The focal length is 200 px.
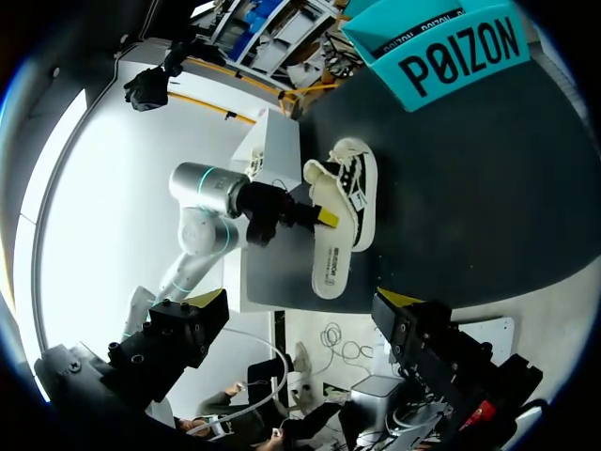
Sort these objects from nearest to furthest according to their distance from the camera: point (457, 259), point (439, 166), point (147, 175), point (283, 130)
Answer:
point (457, 259) < point (439, 166) < point (283, 130) < point (147, 175)

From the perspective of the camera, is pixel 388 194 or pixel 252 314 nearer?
pixel 388 194

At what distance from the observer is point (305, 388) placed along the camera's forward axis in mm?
1354

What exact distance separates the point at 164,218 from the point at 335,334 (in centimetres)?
160.7

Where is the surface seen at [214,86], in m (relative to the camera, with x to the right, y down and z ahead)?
(-0.982, -1.534, 1.680)

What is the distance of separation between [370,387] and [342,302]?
76.8 cm

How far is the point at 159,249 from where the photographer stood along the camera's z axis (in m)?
1.256

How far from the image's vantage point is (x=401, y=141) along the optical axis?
352 millimetres

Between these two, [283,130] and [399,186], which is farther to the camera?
[283,130]

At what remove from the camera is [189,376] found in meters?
1.070

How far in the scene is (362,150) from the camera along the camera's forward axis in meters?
0.388

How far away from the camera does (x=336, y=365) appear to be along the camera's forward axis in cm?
118.7

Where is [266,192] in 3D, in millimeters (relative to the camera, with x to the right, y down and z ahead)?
(-65, -57, 355)

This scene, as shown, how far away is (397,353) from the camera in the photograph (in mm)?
72

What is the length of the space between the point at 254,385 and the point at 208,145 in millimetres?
2107

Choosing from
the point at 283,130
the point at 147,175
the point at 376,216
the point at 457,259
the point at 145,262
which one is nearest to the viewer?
the point at 457,259

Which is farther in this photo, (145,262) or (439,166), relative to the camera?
(145,262)

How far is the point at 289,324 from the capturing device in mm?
1723

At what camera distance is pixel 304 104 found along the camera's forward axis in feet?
6.939

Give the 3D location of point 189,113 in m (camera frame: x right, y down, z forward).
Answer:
(-1.185, -1.159, 1.601)

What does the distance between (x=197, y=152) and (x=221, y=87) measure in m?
0.862

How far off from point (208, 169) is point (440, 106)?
50.4 cm

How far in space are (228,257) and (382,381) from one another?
1.390 meters
